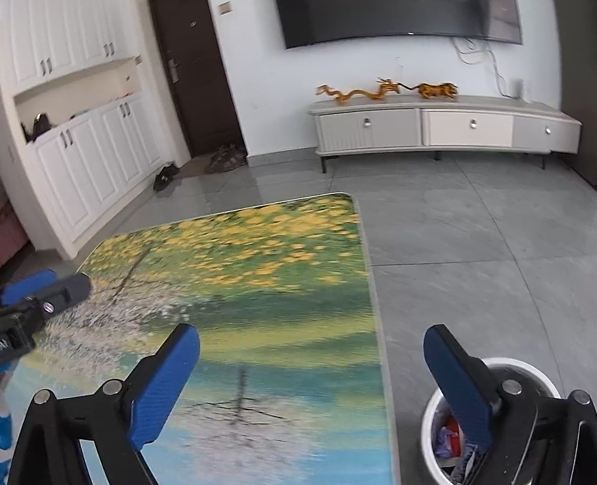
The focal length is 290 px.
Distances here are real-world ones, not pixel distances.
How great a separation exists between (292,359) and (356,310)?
8.0cm

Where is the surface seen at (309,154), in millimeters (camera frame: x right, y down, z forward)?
(73, -628, 1981)

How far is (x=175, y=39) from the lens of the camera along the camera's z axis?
2113 millimetres

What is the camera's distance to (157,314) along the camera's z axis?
1.104 ft

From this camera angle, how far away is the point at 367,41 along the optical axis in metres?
1.41

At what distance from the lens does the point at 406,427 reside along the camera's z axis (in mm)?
519

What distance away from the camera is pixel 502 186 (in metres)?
1.25

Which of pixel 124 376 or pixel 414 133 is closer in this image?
pixel 124 376

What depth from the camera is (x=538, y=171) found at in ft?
4.32

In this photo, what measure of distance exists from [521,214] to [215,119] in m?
2.63

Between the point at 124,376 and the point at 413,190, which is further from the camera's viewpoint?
the point at 413,190

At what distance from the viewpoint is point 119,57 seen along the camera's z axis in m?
1.85

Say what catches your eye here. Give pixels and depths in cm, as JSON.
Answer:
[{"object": "white bin", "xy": [431, 417], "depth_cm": 32.2}, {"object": "bare worktop", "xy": [270, 277], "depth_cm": 34.8}]

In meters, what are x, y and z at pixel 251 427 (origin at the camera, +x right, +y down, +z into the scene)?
(-0.040, 0.151, 0.197)

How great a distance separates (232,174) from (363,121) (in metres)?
1.07

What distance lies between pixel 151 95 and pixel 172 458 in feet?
9.86

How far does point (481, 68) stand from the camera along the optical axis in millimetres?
1314

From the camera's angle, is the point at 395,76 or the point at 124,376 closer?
the point at 124,376
